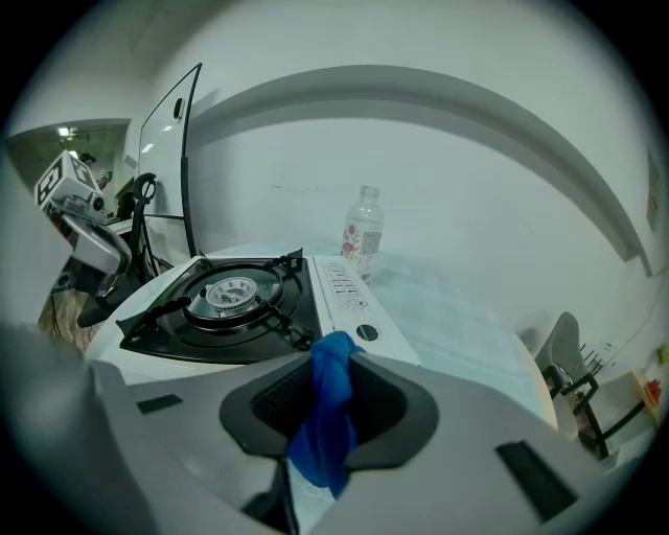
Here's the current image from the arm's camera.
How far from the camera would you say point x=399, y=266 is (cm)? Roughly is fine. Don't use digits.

fifty-five centimetres

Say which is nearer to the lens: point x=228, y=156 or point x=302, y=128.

point x=302, y=128

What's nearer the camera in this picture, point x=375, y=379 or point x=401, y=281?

point x=375, y=379

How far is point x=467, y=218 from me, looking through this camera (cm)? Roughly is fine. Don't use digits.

fifty-two centimetres

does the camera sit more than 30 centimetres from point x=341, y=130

yes

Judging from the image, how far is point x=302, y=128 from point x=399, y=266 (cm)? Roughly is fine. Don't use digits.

seventy-six centimetres

